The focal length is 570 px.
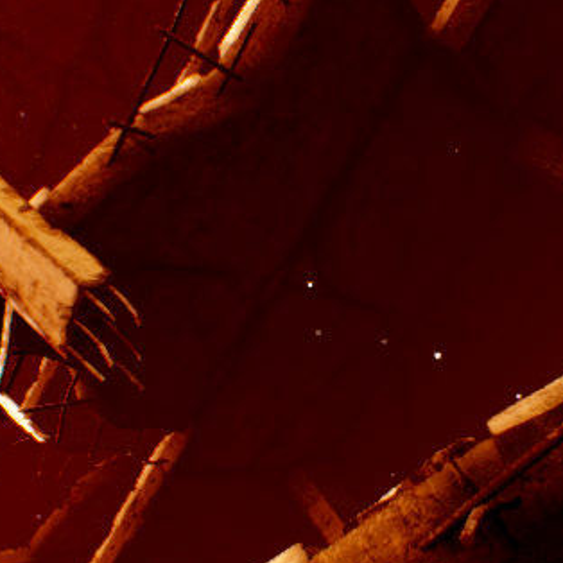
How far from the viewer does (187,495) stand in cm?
663

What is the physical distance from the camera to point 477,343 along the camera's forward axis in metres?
8.50

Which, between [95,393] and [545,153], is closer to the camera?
[95,393]

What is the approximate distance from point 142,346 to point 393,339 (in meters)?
3.71

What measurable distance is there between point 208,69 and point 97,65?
310 cm

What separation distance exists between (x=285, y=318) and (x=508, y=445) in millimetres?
4119

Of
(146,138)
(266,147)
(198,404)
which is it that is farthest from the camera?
(198,404)

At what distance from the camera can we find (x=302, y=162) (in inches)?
183

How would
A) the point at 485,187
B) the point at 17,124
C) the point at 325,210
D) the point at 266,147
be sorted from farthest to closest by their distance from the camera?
the point at 17,124 > the point at 485,187 > the point at 325,210 > the point at 266,147

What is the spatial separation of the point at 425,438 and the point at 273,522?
2954mm

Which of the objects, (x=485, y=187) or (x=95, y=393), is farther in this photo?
(x=485, y=187)

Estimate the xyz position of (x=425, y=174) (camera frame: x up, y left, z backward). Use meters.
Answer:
(1.07, -1.50, -5.89)

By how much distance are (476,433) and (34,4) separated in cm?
990

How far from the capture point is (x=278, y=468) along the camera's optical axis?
24.4 ft

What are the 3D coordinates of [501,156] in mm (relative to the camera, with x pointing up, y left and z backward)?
(1364, -2472, -6339)

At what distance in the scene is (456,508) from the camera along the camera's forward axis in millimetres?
1650

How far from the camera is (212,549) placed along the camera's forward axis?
7.62 m

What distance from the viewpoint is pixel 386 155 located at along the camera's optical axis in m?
5.42

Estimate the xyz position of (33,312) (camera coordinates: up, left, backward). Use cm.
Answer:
(-16, 110, -273)

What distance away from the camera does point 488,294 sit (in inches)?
307

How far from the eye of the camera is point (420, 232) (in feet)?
20.7

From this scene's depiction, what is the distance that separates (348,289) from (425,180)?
1386 millimetres

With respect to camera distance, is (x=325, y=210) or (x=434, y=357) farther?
(x=434, y=357)
